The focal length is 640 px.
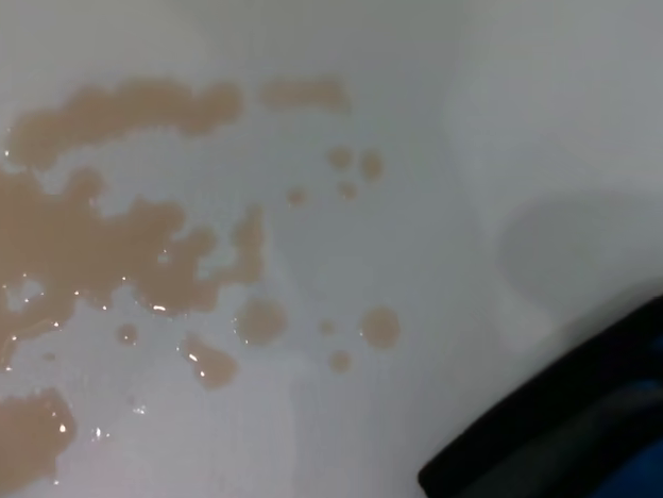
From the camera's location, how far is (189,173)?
202mm

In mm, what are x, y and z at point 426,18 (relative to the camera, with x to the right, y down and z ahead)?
(30, -74, 207)

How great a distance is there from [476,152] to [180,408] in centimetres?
12.2

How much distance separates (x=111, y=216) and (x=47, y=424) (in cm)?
6.5

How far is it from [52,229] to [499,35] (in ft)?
0.501

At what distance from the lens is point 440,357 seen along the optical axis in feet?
0.656

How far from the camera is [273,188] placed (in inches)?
7.95

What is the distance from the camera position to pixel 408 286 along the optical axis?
0.201 metres

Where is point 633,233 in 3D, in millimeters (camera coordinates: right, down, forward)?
(95, -5, 204)

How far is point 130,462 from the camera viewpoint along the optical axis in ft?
0.641

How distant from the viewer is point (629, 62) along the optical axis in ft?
0.684

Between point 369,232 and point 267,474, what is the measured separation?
0.080 m

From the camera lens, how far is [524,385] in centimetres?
20.2

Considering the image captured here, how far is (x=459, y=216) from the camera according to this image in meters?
0.203

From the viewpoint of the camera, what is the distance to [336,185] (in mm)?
203

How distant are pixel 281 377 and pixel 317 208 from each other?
0.176 ft

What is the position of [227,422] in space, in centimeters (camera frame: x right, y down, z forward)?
(-3.2, 5.3, 19.7)

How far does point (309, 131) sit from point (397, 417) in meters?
0.094
